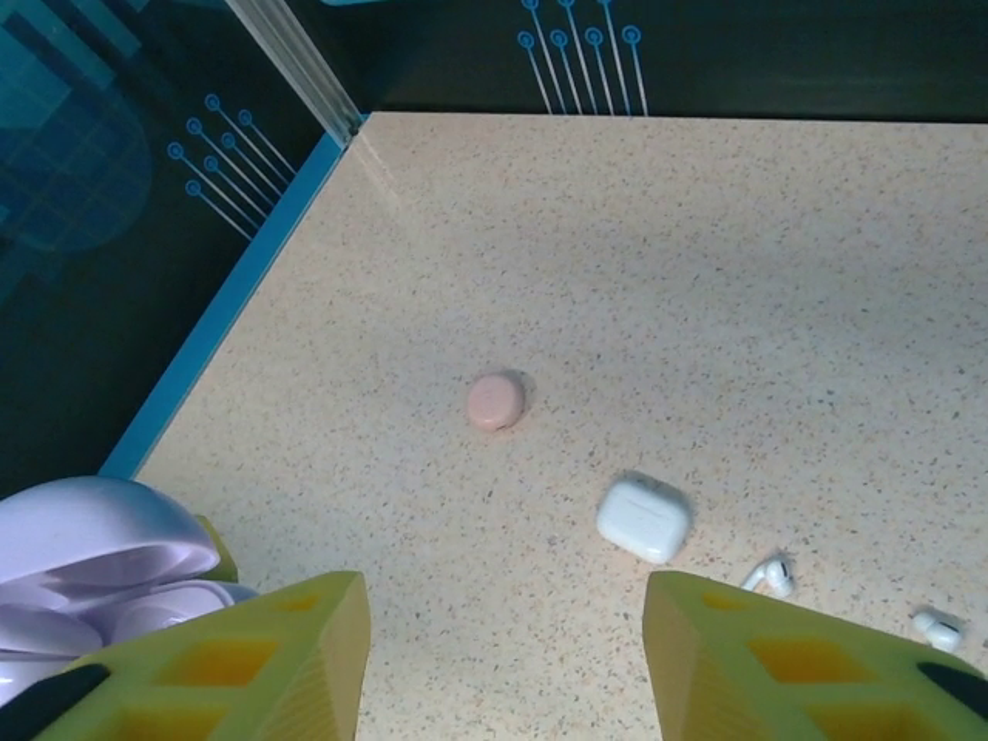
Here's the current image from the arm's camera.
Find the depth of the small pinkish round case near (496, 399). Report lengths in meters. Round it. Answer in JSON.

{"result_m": 0.49}

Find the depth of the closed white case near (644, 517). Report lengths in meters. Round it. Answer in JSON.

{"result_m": 0.40}

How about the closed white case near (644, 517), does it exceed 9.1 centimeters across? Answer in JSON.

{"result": false}

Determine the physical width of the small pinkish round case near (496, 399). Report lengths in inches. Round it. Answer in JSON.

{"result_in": 2}

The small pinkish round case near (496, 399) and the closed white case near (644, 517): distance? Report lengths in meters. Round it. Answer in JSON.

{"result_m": 0.15}

